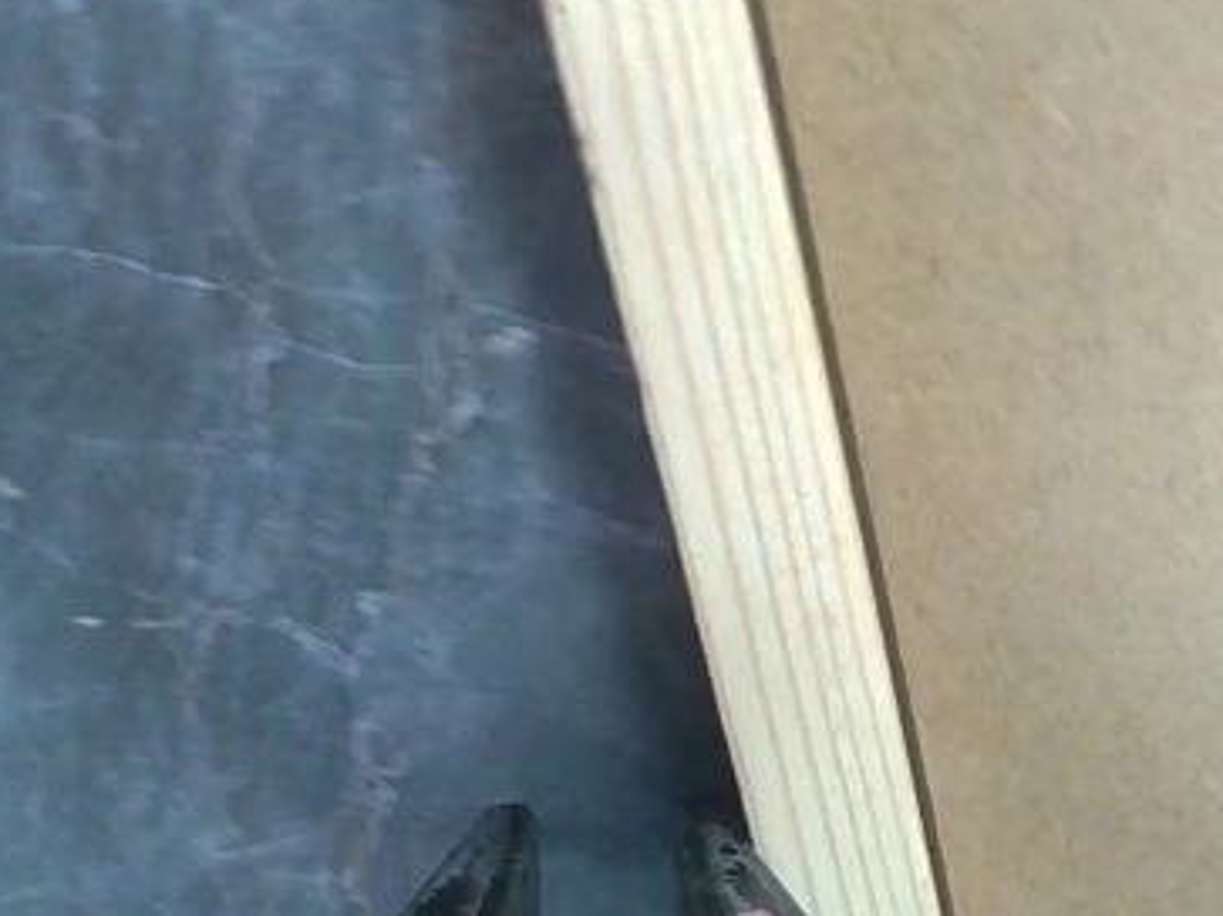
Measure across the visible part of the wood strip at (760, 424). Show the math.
Real size ≈ 1.7 cm
Edges: (658, 450), (838, 405)
Size in the image = √((838 − 658)² + (450 − 405)²) = 186 px
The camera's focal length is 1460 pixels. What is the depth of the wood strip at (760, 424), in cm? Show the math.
Distance = focal length × real size ÷ size in the image = 1460 × 1.7 ÷ 186 = 13.3 cm
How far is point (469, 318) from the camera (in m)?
0.136
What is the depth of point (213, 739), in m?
0.155
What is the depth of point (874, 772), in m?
0.144
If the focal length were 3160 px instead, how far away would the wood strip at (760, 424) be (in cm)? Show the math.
Distance = focal length × real size ÷ size in the image = 3160 × 1.7 ÷ 186 = 28.9 cm
